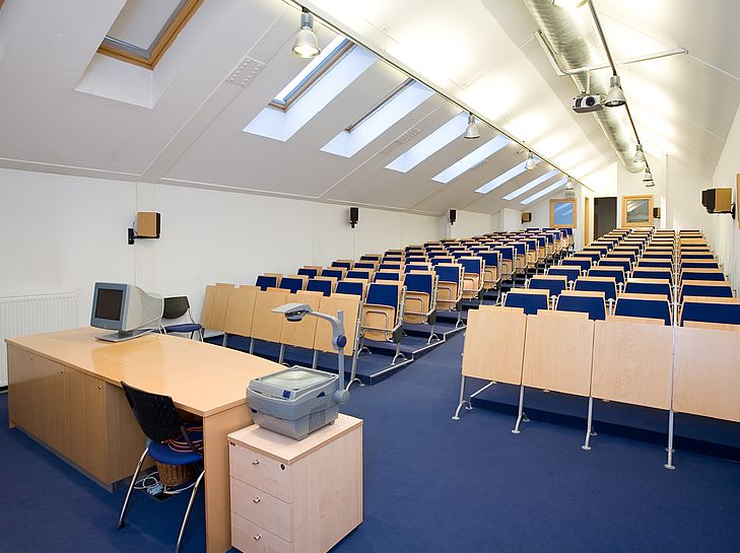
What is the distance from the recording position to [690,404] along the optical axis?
3.10m

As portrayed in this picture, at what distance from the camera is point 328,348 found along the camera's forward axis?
5097 mm

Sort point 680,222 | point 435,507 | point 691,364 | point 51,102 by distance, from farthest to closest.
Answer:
point 680,222 → point 51,102 → point 691,364 → point 435,507

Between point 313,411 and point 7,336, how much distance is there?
4574 millimetres

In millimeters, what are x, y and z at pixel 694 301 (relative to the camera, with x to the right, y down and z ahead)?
(2864, 226, 4040)

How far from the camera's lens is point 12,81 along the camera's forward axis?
14.7 feet

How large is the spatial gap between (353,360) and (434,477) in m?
2.14

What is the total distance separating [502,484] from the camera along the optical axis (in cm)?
289

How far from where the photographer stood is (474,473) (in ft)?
10.0

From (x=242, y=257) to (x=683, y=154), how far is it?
12.0 metres

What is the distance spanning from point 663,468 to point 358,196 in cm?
826

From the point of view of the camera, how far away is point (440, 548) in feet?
7.44

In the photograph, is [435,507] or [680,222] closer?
[435,507]

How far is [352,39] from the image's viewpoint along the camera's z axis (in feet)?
18.6

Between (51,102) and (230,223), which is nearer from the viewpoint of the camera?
(51,102)

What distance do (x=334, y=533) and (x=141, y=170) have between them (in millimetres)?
5603

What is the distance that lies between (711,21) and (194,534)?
5.92m

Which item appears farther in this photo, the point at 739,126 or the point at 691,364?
the point at 739,126

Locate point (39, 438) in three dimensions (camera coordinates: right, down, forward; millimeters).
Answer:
(-2483, 1227, 3602)

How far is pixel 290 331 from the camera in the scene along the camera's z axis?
5479 millimetres

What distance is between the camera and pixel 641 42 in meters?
6.07

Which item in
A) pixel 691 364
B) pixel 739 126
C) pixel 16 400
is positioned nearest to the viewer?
pixel 691 364

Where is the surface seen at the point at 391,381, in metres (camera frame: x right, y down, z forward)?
(0.24, 1.15, 5.13)
